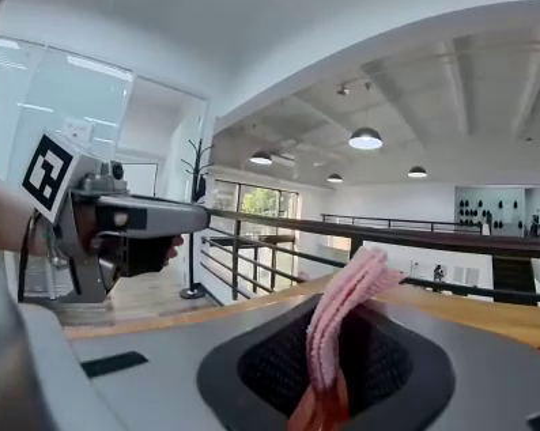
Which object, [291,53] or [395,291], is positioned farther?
[291,53]

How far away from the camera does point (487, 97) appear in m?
2.008

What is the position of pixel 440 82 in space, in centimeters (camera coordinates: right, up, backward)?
(279.4, 235.0, -230.5)

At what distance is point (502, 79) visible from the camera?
1.490 meters

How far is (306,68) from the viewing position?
129.1 cm

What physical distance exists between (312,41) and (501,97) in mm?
3885

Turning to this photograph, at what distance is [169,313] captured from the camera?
6.163ft

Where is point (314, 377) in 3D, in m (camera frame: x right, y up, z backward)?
(0.016, -0.077, -0.084)

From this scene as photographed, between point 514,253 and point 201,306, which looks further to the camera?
point 201,306

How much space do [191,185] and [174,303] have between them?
48.51 inches

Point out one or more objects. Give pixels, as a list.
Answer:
- cloth (344,298)

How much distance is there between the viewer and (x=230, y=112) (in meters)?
2.268

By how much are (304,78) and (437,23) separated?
1024 millimetres

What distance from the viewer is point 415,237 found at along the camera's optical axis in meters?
0.737

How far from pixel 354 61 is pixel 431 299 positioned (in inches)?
57.27

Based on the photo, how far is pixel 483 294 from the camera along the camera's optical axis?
1.583ft

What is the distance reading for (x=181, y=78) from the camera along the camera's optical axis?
2.133 metres

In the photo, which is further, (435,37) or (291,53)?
(291,53)
